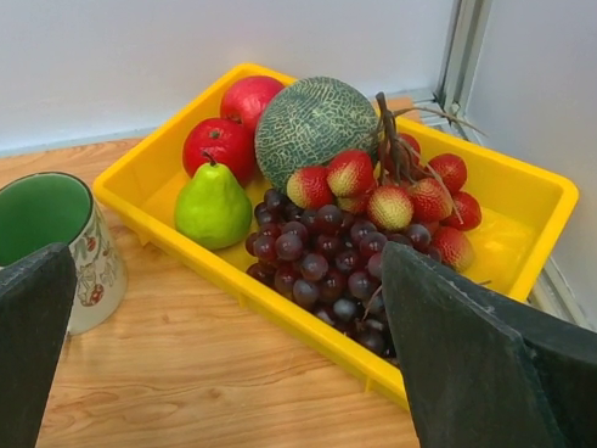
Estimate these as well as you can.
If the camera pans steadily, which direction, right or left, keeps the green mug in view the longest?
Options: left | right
left
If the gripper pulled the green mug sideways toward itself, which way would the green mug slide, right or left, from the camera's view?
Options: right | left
right
